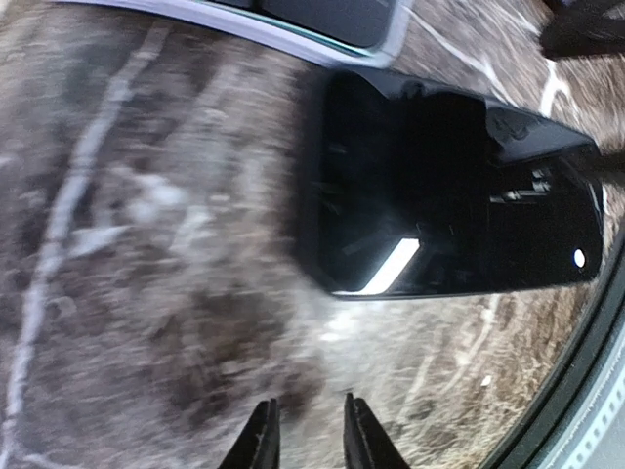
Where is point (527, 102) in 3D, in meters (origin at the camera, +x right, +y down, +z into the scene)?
(0.109, -0.065, 0.129)

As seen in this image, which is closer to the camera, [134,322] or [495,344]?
[134,322]

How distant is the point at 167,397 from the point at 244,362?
0.032 m

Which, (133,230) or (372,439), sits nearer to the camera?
(372,439)

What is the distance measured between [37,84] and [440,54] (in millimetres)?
164

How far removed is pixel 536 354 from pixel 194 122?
183mm

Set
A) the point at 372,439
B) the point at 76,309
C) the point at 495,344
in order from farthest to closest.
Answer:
the point at 495,344
the point at 76,309
the point at 372,439

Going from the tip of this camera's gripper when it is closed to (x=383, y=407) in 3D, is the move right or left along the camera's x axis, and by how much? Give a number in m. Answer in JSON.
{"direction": "right", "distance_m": 0.029}

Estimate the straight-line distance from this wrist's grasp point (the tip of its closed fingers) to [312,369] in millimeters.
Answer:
21

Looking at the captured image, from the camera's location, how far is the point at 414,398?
0.394ft

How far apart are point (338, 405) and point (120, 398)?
0.266 ft

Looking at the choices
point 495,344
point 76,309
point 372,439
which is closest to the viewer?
point 372,439

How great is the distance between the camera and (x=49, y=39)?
3.57 inches

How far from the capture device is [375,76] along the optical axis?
4.11 inches

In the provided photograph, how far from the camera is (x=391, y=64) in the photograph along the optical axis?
116 millimetres

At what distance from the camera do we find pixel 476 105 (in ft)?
0.366

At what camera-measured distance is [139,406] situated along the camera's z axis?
0.101 meters

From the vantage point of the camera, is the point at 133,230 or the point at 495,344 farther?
the point at 495,344

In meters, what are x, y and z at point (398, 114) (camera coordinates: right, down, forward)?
(0.032, -0.041, 0.106)

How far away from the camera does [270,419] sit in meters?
0.080

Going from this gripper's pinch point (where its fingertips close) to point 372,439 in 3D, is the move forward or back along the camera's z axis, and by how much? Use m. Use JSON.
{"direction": "back", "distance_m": 0.026}

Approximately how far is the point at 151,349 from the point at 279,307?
47mm

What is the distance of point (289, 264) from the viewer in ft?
0.361

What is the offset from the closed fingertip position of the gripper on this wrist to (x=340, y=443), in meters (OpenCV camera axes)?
(0.012, 0.028, 0.023)

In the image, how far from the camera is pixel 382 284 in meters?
0.106

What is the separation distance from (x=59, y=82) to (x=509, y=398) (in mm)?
239

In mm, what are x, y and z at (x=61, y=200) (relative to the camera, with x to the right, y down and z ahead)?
(-85, -12, 95)
